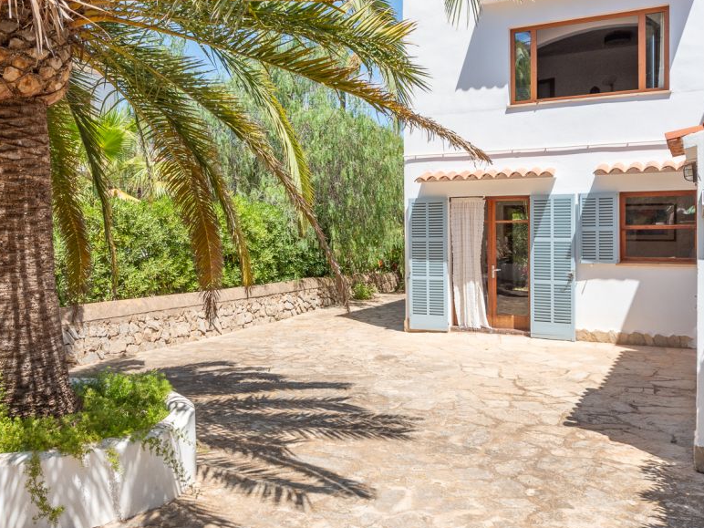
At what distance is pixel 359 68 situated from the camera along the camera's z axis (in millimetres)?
5582

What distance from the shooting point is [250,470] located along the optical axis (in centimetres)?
544

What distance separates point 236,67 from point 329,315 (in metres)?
10.1

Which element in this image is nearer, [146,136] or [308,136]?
[146,136]

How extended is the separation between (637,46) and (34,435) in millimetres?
10850

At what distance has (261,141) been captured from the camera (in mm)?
6309

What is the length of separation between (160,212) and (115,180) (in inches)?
174

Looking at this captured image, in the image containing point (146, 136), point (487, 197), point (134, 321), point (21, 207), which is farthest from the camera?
point (487, 197)

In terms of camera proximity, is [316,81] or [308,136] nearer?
[316,81]

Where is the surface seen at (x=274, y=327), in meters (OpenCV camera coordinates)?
(-1.55, 1.26, 13.60)

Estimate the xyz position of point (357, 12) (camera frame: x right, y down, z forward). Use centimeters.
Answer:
(3, -195, 526)

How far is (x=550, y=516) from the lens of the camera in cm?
482

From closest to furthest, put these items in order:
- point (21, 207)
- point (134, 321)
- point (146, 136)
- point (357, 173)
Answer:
point (21, 207)
point (146, 136)
point (134, 321)
point (357, 173)

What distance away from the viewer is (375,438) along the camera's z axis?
642 centimetres

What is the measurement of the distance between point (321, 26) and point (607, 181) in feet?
26.0

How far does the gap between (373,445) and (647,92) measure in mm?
8140

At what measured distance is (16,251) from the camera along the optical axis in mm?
4782

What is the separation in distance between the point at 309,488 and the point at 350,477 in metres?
0.40

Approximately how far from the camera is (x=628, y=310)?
11.6 metres

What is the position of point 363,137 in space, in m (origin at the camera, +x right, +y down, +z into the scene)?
(0.25, -3.12, 16.81)

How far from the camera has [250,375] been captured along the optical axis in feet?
29.7

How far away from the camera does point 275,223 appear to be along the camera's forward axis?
14.8 metres

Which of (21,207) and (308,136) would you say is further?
(308,136)
